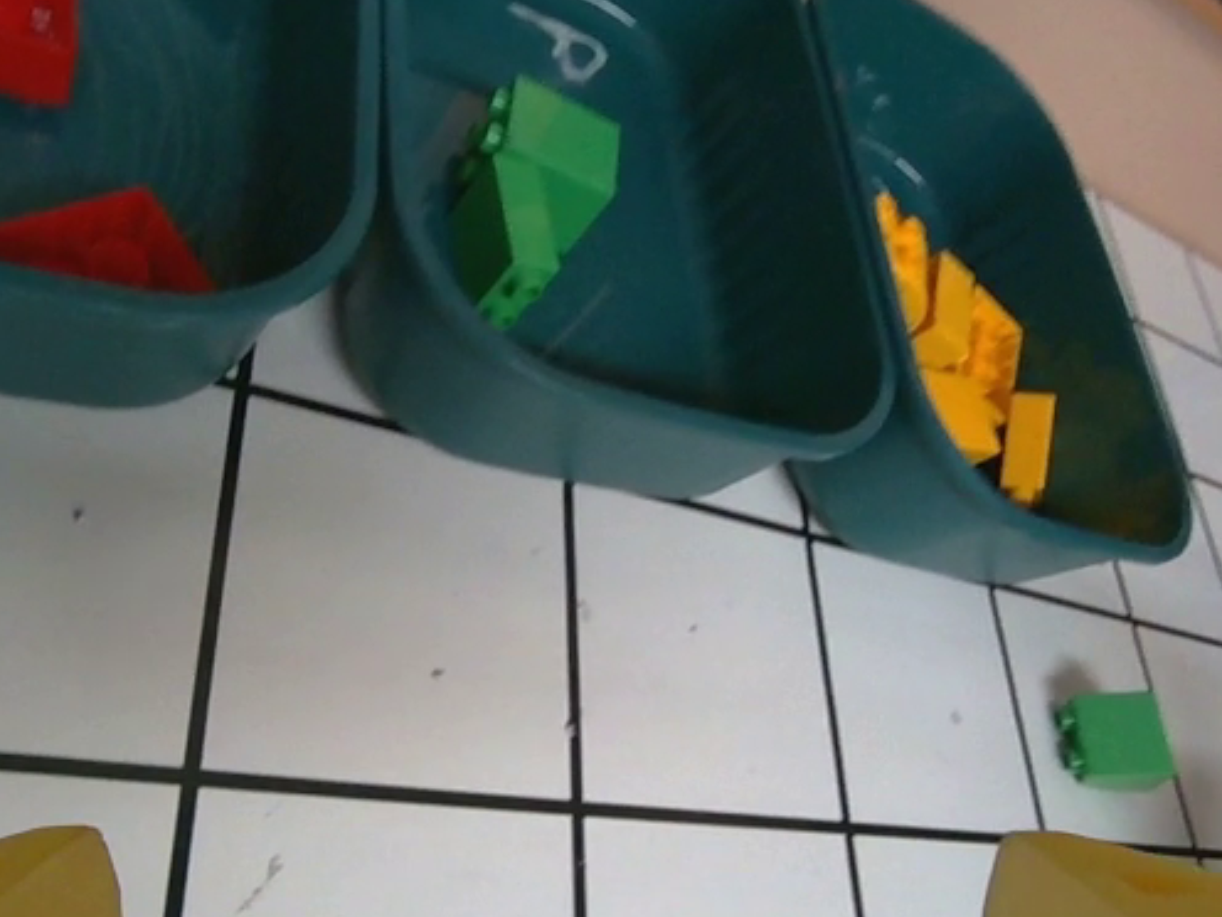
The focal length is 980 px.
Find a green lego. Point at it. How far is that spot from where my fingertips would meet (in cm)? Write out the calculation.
Where the fingertips would meet: pixel (552, 878), depth ≈ 9.4 cm
Green lego: pixel (1114, 738), depth ≈ 36.0 cm
Forward = object depth - fingertip depth = 36.0 - 9.4 = 26.6 cm
Right of the fingertips ≈ 21.4 cm
Down from the fingertips ≈ 4.6 cm
Total distance = √(forward² + right² + down²) = √(26.6² + 21.4² + 4.6²) = 34.4 cm
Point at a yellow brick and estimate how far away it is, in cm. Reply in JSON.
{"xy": [1031, 417], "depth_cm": 38.7}
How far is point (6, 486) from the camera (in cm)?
21.4
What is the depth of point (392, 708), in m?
0.242
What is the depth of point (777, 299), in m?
0.332
